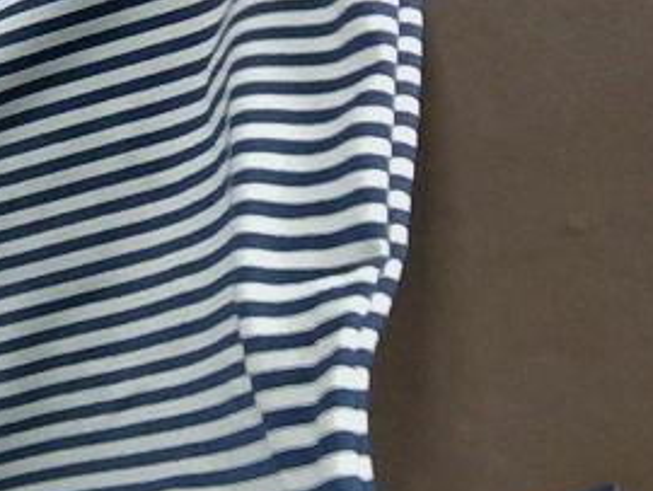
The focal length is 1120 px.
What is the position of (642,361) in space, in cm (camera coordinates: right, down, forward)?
(6.6, 2.4, 24.1)

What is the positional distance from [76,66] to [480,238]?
98mm

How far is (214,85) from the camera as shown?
0.24 m

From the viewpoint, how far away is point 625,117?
9.27 inches

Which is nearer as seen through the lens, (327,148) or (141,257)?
(327,148)

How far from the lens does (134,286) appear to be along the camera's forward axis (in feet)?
0.83

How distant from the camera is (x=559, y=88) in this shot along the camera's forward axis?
0.24 metres

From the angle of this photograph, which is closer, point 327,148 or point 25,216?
point 327,148

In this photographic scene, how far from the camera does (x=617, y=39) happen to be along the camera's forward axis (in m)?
0.23

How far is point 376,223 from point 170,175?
0.201 feet

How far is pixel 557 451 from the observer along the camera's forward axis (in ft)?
0.81

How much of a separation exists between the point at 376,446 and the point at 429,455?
1.2 centimetres

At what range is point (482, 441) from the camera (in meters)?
0.25

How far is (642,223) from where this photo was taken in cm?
23.8

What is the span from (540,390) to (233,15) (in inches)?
4.07

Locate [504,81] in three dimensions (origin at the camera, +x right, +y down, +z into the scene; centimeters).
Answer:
(3.8, -3.5, 23.8)

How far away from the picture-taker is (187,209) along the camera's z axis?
248mm

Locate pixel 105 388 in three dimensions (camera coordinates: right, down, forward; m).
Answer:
(-0.050, 0.032, 0.255)

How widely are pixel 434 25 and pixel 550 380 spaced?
80mm

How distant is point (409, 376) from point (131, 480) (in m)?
0.07

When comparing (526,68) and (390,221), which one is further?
(526,68)
